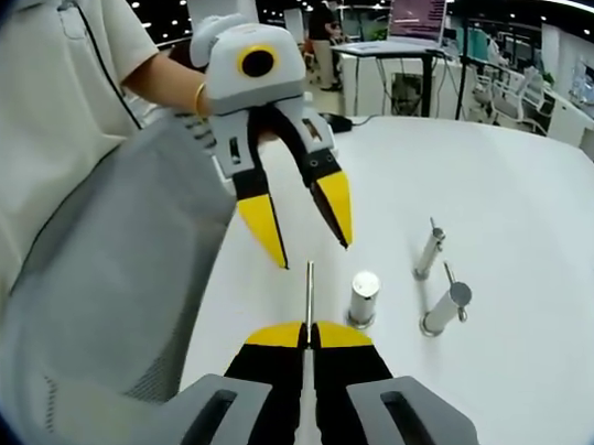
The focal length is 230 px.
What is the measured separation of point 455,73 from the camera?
4.272ft

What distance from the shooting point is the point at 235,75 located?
0.439 ft

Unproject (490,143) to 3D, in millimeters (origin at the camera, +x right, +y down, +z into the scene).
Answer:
(435, -177, 369)

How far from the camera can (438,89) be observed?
1485 millimetres

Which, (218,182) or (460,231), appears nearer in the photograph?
(460,231)

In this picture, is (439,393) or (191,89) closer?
(439,393)

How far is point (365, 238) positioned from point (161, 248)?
234 mm

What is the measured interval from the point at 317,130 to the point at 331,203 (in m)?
0.060

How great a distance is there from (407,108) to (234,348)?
2455 millimetres

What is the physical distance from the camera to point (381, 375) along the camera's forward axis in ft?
0.196

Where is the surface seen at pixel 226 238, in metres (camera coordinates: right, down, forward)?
(-0.089, 0.020, 0.286)

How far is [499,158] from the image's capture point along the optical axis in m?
0.328

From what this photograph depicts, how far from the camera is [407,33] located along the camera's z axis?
498 mm

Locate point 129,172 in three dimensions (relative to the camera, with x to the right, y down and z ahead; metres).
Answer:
(-0.194, -0.057, 0.216)

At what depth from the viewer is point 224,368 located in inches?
6.83

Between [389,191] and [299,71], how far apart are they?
0.699 feet

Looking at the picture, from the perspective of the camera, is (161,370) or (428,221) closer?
(161,370)

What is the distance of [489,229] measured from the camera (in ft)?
0.742

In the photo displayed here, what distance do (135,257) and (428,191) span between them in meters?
0.379

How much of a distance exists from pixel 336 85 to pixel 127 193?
380.2 cm

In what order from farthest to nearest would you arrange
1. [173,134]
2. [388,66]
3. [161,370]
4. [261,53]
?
[388,66]
[173,134]
[161,370]
[261,53]

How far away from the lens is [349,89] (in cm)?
179.2

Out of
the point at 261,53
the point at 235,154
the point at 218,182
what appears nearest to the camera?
the point at 261,53
